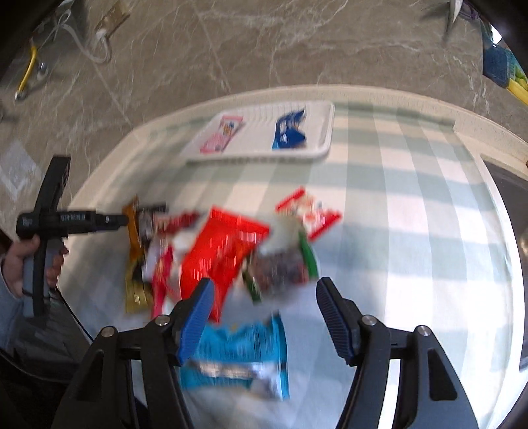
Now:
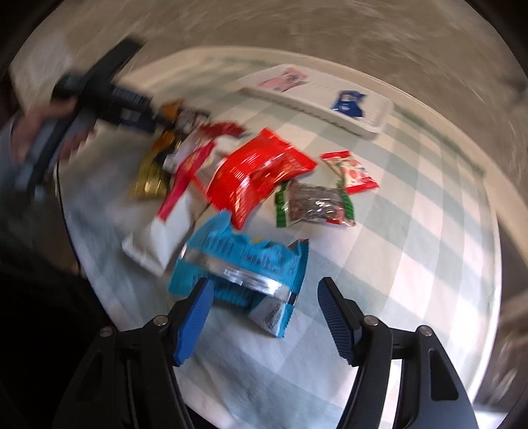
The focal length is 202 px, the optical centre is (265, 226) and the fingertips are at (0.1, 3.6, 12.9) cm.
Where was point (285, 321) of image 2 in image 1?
[285, 384]
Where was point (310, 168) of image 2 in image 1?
[266, 233]
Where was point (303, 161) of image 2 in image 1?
[257, 230]
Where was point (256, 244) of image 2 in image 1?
[233, 335]
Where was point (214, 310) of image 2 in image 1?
[225, 390]
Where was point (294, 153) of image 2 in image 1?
[245, 225]
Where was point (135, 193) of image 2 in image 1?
[130, 305]
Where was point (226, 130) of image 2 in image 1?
[181, 223]
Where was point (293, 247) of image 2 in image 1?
[268, 324]
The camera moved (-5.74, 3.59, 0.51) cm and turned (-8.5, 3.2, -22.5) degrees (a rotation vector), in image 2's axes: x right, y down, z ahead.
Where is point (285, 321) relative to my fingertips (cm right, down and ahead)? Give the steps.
Match in image 1: (285, 384)
Lens distortion: too large to triangulate
Estimated depth: about 14.4 cm
Right of the camera: about 1.6 cm
Down from the camera: about 7.3 cm
From the fingertips = (right, down, depth) - fingertips = (1.6, 7.3, 14.4) - (0.1, 3.6, 12.9) = (1.5, 3.7, 1.5) cm
Between the fingers? no
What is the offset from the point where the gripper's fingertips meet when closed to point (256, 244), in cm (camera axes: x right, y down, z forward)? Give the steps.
Match in image 1: (233, 335)
Lens distortion: too large to triangulate
Estimated depth: about 15.0 cm
Right of the camera = (x - centre x) * depth / focal length = (256 - 265) * 15.0 / 202 = -0.7 cm
Down from the camera = (y - centre y) * depth / focal length = (244 - 226) * 15.0 / 202 = 1.3 cm
From the fingertips = (right, down, depth) - fingertips = (-0.7, 1.3, 15.0) - (0.1, 3.6, 12.9) = (-0.8, -2.3, 2.1) cm
Between the fingers? no
